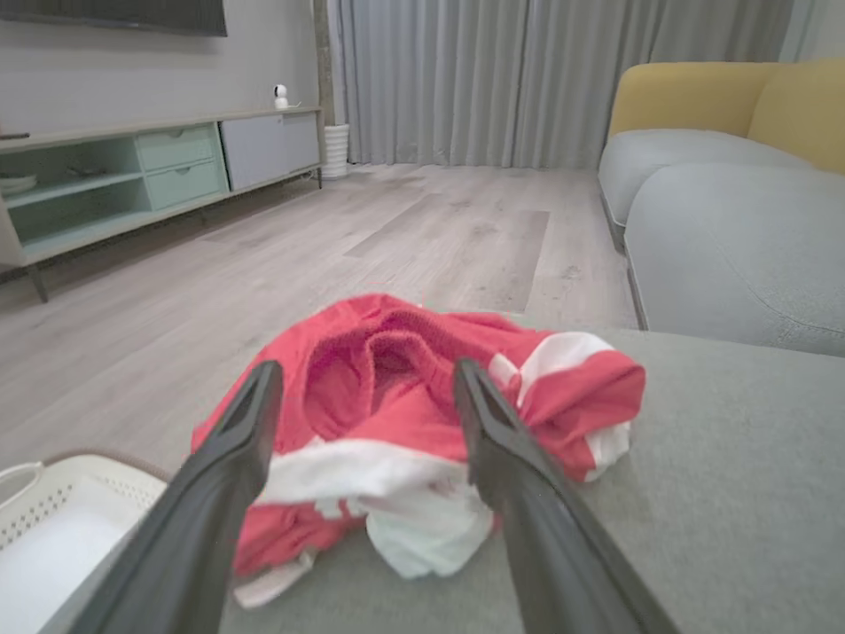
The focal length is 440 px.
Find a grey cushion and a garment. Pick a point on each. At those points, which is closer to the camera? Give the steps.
Grey cushion: at (780, 254), depth ≈ 59.1 cm
Garment: at (371, 453), depth ≈ 18.4 cm
Depths: 18.4 < 59.1
Closer: garment
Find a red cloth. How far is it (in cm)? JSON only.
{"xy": [367, 356], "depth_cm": 24.5}
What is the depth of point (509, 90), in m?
3.180
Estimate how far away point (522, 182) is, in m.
2.818
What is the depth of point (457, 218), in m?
2.113
